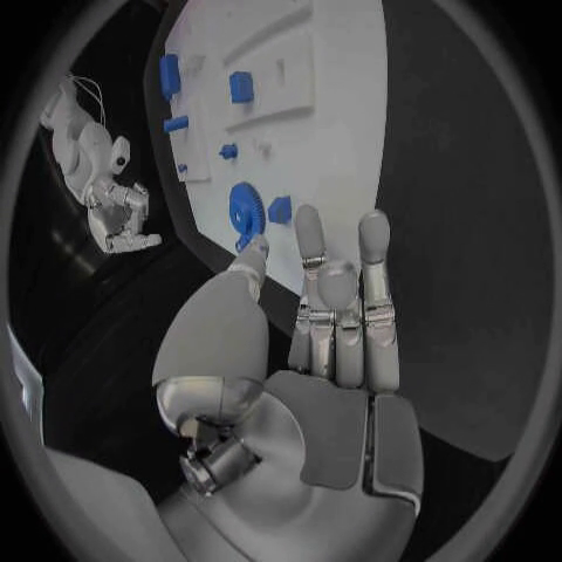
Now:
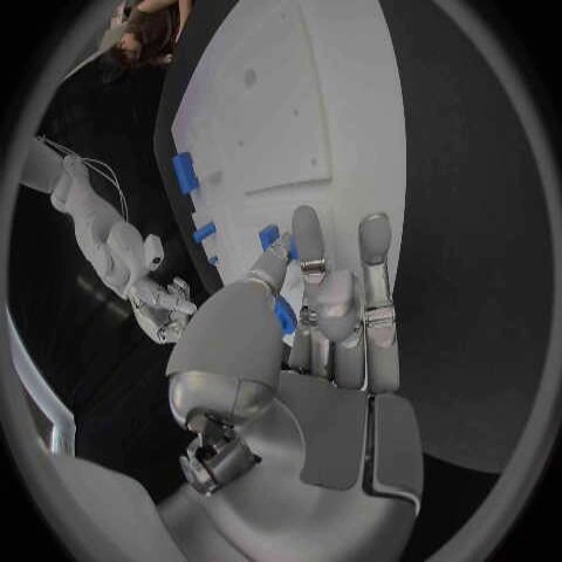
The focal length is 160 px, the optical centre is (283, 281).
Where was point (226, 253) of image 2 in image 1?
[197, 158]
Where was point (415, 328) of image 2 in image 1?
[417, 209]
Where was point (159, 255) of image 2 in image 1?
[125, 157]
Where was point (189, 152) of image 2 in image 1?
[177, 54]
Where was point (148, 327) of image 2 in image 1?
[97, 231]
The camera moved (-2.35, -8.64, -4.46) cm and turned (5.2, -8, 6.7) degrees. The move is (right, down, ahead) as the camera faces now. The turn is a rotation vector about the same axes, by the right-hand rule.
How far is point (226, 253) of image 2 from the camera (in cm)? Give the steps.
Match in image 1: (197, 158)
Lens distortion: too large to triangulate
Depth ≈ 27.9 cm
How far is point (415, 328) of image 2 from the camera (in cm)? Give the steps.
Match in image 1: (417, 209)
Lens distortion: too large to triangulate
Depth ≈ 12.6 cm
